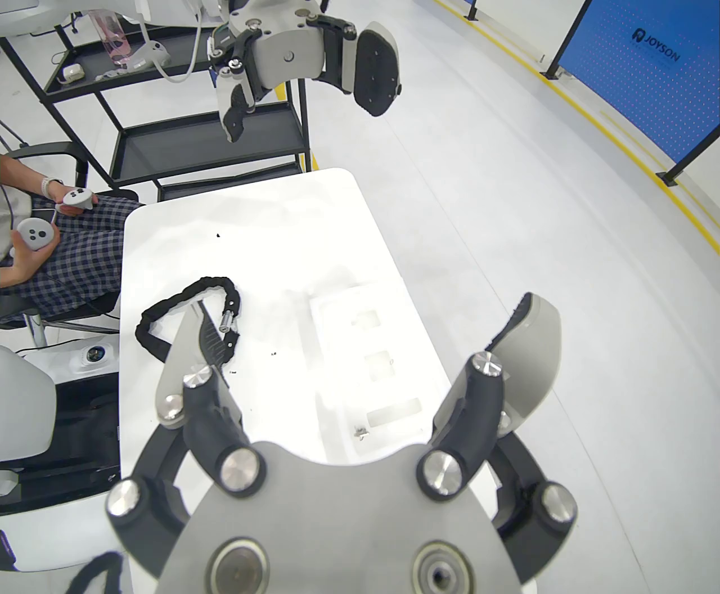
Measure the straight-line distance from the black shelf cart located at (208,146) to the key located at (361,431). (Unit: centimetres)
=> 119.3
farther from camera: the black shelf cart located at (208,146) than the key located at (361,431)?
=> yes
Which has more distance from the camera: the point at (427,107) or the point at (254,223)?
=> point at (427,107)
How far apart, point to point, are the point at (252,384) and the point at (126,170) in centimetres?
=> 103.8
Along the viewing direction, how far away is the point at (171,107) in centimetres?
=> 185.6
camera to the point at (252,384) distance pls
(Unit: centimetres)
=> 49.2
